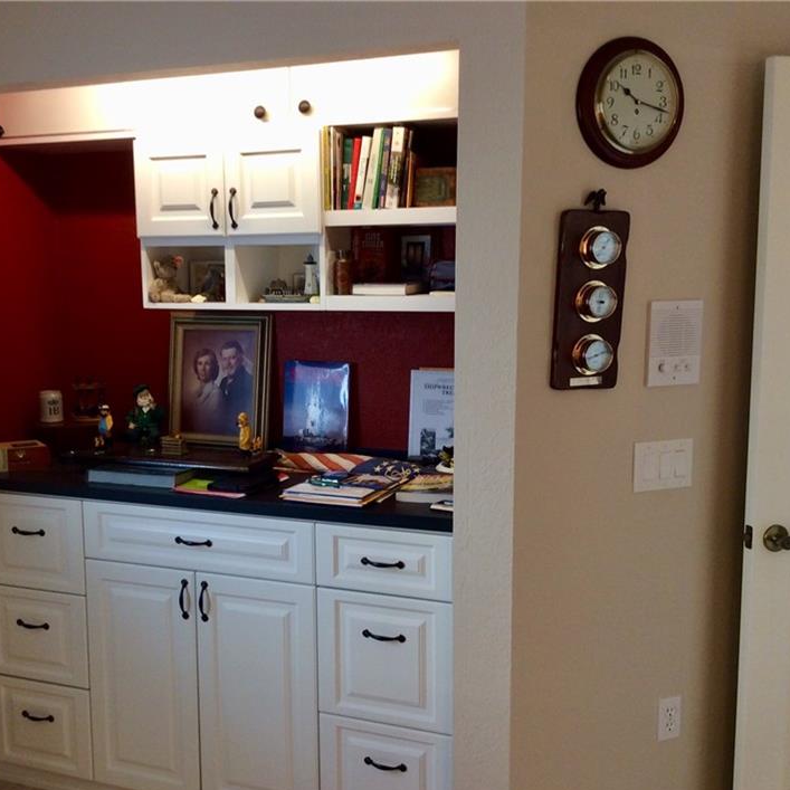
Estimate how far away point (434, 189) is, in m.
2.70
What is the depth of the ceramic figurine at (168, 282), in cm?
298.9
